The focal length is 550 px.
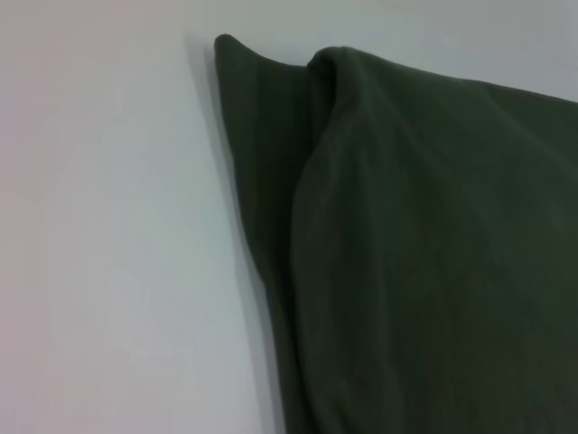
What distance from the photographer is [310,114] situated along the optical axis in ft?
0.895

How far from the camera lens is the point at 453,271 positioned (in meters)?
0.254

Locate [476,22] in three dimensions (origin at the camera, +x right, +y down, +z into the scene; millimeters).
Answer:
(142, -145, 407)

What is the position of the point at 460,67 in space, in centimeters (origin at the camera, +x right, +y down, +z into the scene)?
(11.6, -10.1, 36.4)

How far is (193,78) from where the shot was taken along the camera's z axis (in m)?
0.260

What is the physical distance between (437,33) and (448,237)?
17.8 cm

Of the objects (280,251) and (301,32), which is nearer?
(280,251)

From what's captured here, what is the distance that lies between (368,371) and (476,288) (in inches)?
2.80

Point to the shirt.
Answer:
(433, 254)

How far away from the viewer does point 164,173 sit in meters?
0.226

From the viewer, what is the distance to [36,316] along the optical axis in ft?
0.576

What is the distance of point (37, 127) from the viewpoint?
0.693 ft

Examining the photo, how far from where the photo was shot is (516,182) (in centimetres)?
30.2

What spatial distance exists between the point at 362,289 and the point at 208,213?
72 mm

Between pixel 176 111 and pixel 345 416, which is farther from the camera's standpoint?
pixel 176 111

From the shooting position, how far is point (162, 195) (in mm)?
220

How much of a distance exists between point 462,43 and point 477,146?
117mm

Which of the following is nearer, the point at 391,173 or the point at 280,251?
the point at 280,251
